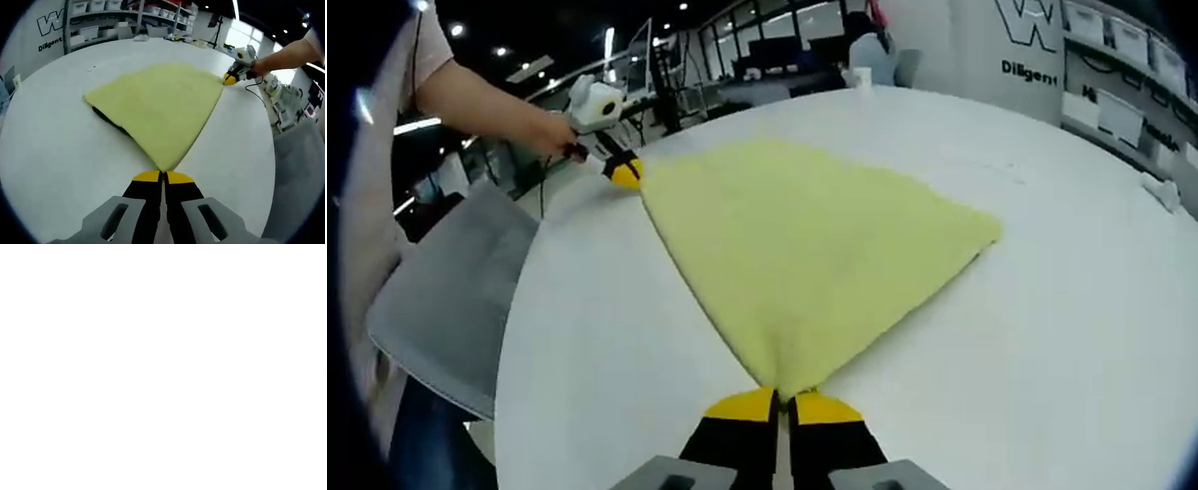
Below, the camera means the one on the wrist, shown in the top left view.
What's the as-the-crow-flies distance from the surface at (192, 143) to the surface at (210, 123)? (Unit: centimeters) 6.2
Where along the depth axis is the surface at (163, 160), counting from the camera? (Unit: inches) 5.0
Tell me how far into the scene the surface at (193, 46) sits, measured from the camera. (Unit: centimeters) 103.2
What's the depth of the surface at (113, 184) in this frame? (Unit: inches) 4.1
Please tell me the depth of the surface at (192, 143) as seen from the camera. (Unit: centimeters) 15.8
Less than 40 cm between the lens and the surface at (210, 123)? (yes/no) Yes
